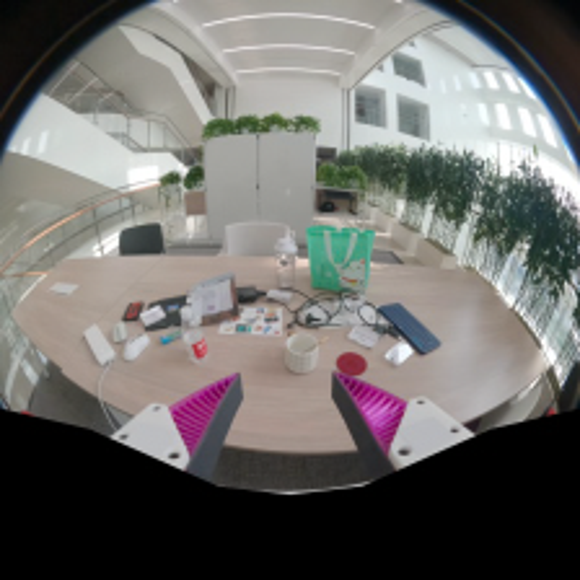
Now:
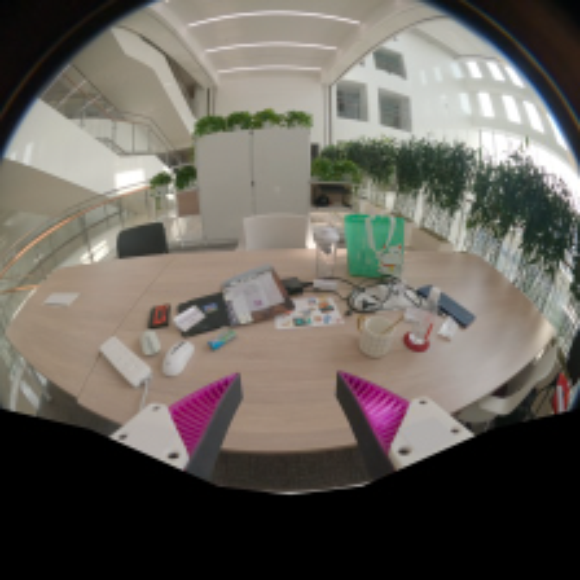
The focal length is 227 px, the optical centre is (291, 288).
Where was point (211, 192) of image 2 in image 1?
[217, 194]
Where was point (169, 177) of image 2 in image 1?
[179, 176]
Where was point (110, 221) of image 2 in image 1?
[124, 213]
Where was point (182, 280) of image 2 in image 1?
[160, 281]
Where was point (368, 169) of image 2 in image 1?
[379, 177]
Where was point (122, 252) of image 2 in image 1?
[124, 249]
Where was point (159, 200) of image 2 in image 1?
[168, 198]
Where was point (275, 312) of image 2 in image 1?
[223, 317]
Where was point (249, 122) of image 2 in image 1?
[257, 126]
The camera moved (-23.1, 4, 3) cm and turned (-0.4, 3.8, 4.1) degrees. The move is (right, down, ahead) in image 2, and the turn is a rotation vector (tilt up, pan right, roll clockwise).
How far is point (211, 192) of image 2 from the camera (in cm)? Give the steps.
Same point in image 1: (217, 194)
Lens distortion: too large to triangulate
Depth by eye ≈ 277.2 cm
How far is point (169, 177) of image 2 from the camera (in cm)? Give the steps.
Same point in image 1: (179, 176)
Lens distortion: too large to triangulate
Depth by eye ≈ 261.8 cm
